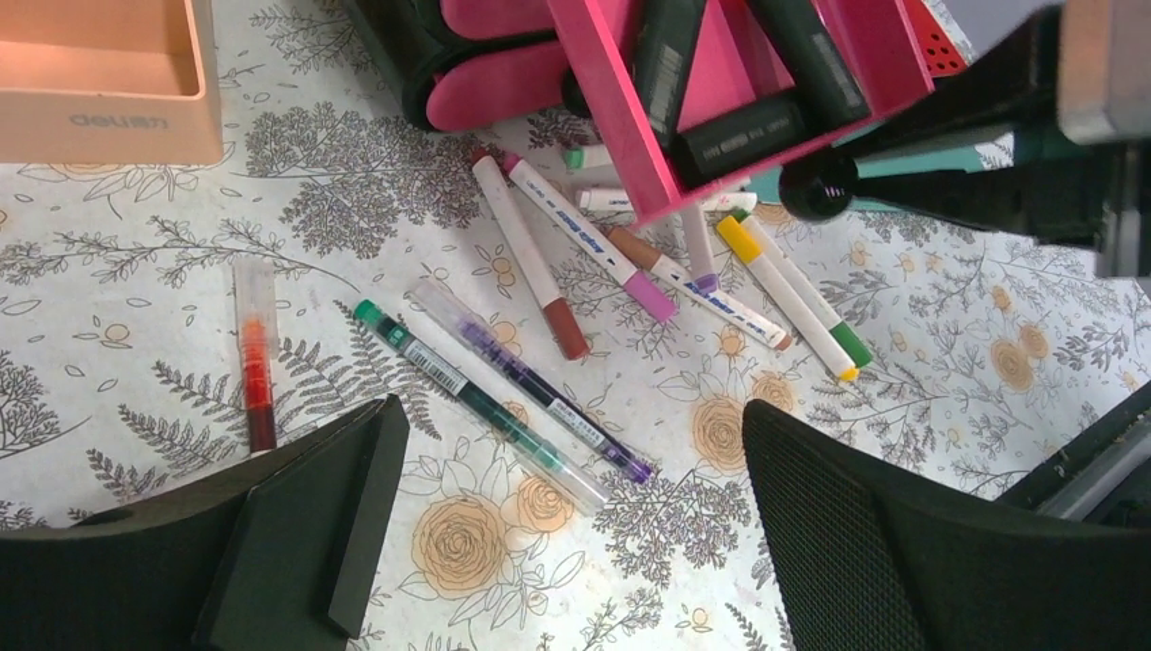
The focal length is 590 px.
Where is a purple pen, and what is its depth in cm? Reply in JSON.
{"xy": [449, 312], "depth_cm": 27.2}
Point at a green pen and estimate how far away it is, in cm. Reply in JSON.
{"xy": [538, 453], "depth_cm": 26.3}
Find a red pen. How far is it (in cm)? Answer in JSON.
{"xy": [253, 274], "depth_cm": 24.7}
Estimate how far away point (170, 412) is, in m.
0.223
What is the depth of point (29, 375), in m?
0.212
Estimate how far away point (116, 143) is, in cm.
23.8
